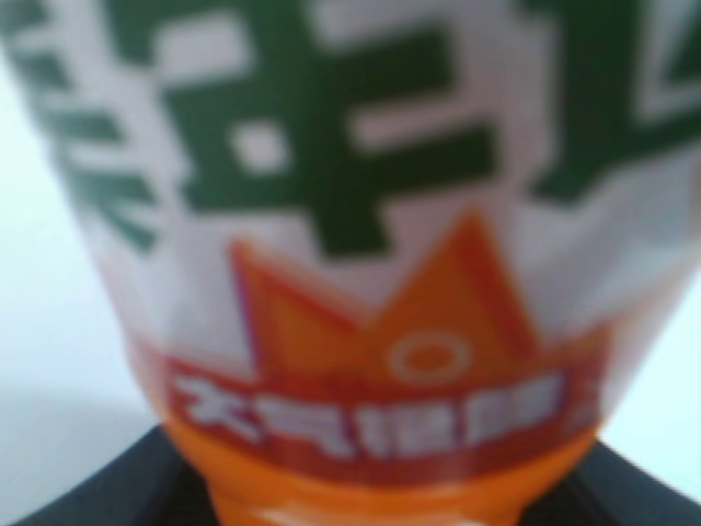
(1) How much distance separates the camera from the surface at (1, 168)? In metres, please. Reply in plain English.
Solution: The estimated depth of the surface at (1, 168) from the camera is 0.268 metres.
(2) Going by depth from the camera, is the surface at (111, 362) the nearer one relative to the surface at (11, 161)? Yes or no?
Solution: Yes.
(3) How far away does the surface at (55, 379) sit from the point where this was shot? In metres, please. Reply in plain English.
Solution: The camera is separated from the surface at (55, 379) by 0.191 metres.
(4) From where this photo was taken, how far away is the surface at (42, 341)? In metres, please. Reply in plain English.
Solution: The scene depth at the surface at (42, 341) is 0.202 metres.
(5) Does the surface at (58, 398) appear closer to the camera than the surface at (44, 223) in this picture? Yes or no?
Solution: Yes.
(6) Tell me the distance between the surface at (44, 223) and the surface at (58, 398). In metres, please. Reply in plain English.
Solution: The real-world distance between the surface at (44, 223) and the surface at (58, 398) is approximately 0.093 metres.
